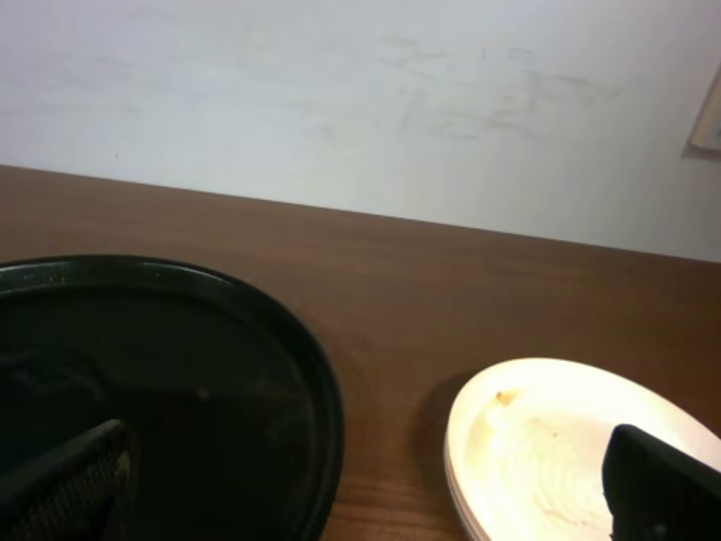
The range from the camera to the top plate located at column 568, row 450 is 31.7 centimeters.
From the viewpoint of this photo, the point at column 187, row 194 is 62.2 centimeters away.
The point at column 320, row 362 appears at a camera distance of 33.6 centimeters.
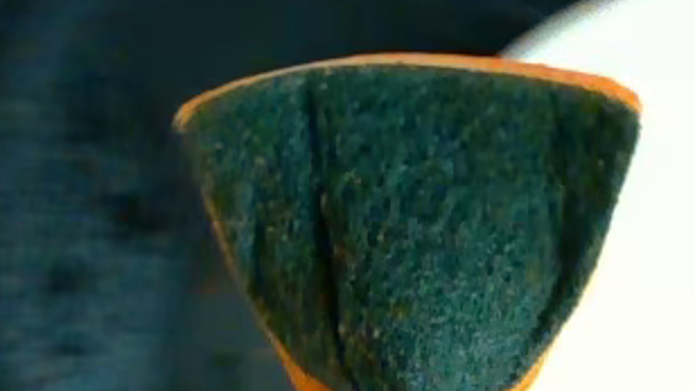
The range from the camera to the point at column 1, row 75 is 20.7 centimeters.
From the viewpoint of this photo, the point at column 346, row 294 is 8.9 centimeters away.
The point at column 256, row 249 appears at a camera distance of 9.5 centimeters.
